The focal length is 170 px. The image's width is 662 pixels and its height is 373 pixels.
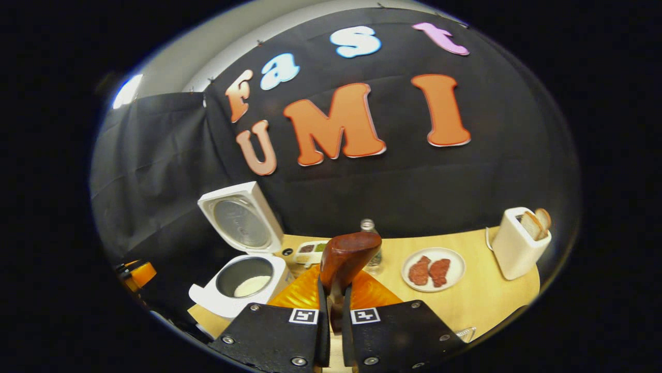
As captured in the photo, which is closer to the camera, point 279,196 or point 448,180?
point 448,180

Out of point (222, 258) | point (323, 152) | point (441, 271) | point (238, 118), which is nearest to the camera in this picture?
point (441, 271)

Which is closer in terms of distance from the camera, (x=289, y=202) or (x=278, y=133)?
(x=278, y=133)

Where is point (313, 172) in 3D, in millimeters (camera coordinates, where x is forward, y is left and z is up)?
(675, 81, 84)

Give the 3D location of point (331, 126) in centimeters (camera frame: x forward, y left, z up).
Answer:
(56.0, 0.4, 26.3)

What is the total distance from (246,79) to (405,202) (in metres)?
1.008

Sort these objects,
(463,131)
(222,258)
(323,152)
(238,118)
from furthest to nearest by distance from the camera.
(222,258)
(238,118)
(323,152)
(463,131)

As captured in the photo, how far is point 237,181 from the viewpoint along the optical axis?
0.924 m

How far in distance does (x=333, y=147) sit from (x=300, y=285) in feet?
1.834

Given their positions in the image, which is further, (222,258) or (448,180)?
(222,258)

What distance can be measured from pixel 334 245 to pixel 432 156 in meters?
0.533

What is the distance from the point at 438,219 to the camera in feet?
1.739

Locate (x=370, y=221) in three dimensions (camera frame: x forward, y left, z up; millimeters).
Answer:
(398, -93, -88)

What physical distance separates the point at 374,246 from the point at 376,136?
1.695 ft

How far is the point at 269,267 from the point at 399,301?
0.426 meters

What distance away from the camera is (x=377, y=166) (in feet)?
1.842

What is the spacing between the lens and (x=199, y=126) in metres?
0.716

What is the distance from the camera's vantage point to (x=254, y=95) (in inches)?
24.36

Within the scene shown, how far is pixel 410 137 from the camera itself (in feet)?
1.561

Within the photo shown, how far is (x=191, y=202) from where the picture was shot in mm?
727

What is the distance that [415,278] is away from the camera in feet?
1.188

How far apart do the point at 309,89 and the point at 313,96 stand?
0.135 feet

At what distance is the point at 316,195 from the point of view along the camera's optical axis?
0.712 meters
